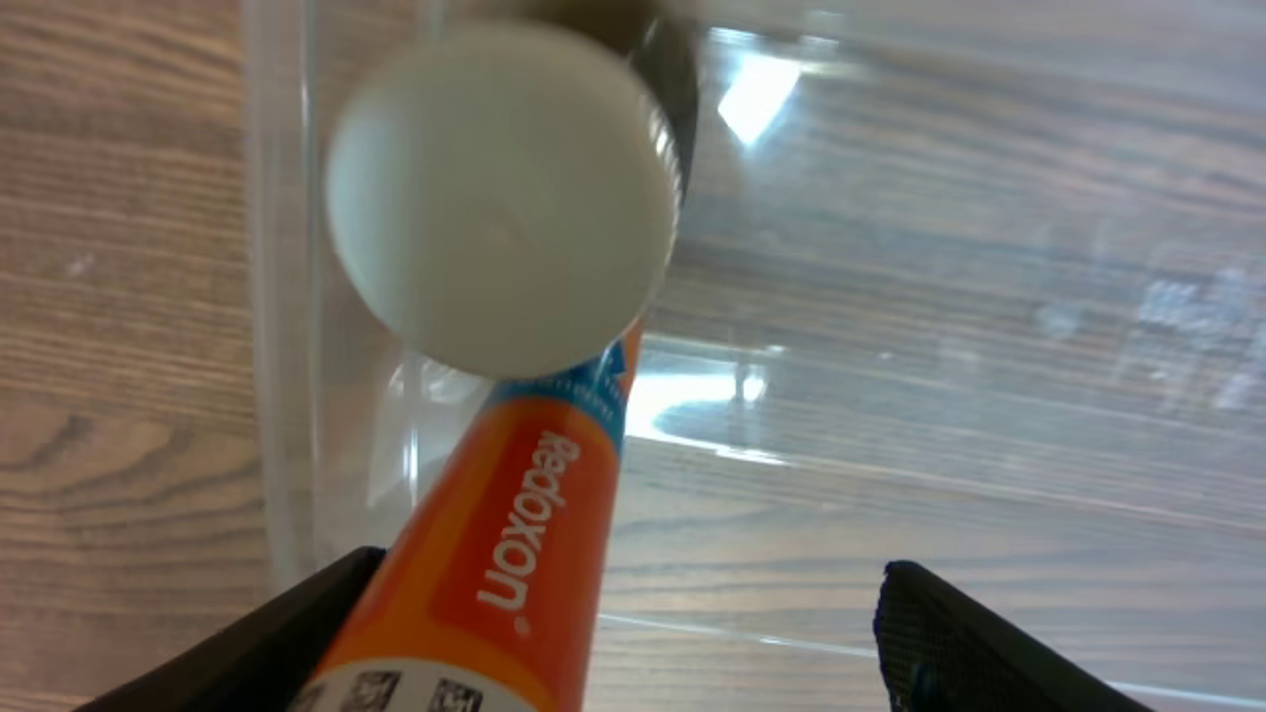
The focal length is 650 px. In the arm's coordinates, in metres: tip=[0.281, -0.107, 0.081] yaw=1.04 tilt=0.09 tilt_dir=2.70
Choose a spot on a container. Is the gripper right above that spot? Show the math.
Container: at (952, 388)
Going straight down, the gripper lands at: (636, 360)
Offset right in the picture: about 0.091 m
Offset up in the picture: about -0.007 m
Picture right, in the arm's axes = (cos(yaw), sin(yaw)) = (cos(1.04), sin(1.04)) = (0.506, 0.862)
Picture up, in the arm's axes = (-sin(yaw), cos(yaw)) = (-0.862, 0.506)
Move = offset right * picture right + offset up * picture up = 0.091 * (0.506, 0.862) + (-0.007) * (-0.862, 0.506) = (0.052, 0.075) m
Goal = tip + move = (0.281, -0.107) + (0.052, 0.075) = (0.333, -0.032) m
Distance to move = sqrt(0.052^2 + 0.075^2) = 0.091 m
Lined up (within 0.02 m)? 0.091 >= 0.02, so no
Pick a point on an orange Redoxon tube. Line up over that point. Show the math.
Orange Redoxon tube: at (463, 639)
Going straight down, the gripper lands at: (636, 360)
Offset right in the picture: about -0.017 m
Offset up in the picture: about 0.015 m, after correcting for the viewing angle (in raw pixels, the point is below the landing spot)
Picture right, in the arm's axes = (cos(yaw), sin(yaw)) = (cos(1.04), sin(1.04)) = (0.506, 0.862)
Picture up, in the arm's axes = (-sin(yaw), cos(yaw)) = (-0.862, 0.506)
Move = offset right * picture right + offset up * picture up = -0.017 * (0.506, 0.862) + 0.015 * (-0.862, 0.506) = (-0.022, -0.007) m
Goal = tip + move = (0.281, -0.107) + (-0.022, -0.007) = (0.259, -0.114) m
Distance to move = sqrt((-0.022)^2 + (-0.007)^2) = 0.023 m
Lined up before the move (within 0.02 m)? 0.023 >= 0.02, so no
